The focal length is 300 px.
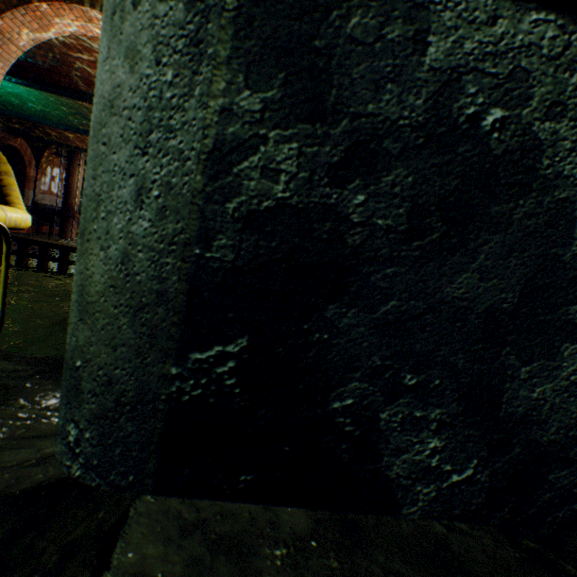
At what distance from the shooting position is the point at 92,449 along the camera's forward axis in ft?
1.68

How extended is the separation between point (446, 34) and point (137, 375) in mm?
713

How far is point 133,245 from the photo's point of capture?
1.51ft

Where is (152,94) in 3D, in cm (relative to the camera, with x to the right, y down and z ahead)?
(-19, -28, 43)

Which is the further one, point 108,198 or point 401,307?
point 401,307

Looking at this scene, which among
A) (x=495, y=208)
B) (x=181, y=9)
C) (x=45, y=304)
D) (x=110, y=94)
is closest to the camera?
(x=181, y=9)

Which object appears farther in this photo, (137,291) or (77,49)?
(77,49)

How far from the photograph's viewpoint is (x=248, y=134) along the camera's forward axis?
0.45m

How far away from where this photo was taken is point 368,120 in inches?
18.2

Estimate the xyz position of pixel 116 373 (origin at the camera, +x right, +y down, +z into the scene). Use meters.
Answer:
(-0.28, 0.14, 0.49)

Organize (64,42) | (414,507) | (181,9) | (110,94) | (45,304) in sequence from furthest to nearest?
1. (64,42)
2. (45,304)
3. (414,507)
4. (110,94)
5. (181,9)

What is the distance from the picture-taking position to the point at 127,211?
454mm

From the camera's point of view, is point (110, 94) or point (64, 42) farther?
point (64, 42)

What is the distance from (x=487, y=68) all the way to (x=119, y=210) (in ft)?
2.00

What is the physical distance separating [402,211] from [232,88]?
0.32 m

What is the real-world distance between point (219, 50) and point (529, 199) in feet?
1.80

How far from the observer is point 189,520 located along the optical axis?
0.49m

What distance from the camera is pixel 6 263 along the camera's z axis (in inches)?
92.8

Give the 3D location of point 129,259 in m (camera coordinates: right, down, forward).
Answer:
(-0.24, -0.05, 0.46)

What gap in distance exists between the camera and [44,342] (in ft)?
9.22

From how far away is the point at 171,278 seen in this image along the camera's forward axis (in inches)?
18.4

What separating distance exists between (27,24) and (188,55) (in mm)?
6560

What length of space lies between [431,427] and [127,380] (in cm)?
54
